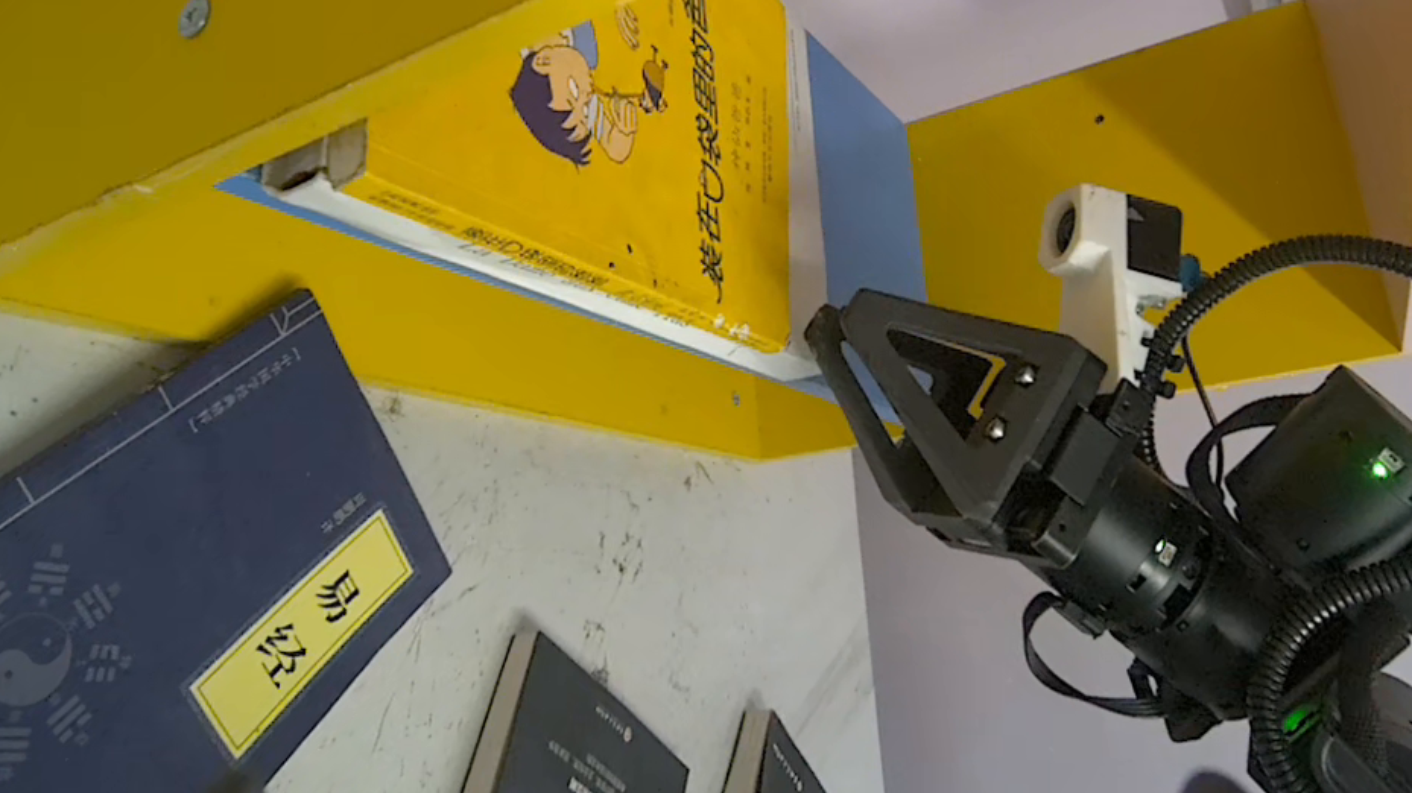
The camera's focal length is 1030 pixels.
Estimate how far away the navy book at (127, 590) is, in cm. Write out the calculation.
Actual span ≈ 12.8 cm
Edge pixels: (30, 462), (267, 775)
Span in the image = sqrt((267 - 30)^2 + (775 - 462)^2) = 393 px
Depth = focal length * actual span / span in the image = 1030 * 12.8 / 393 = 33.5 cm
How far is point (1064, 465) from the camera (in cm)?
34.7
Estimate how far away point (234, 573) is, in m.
0.364
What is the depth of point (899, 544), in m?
0.907
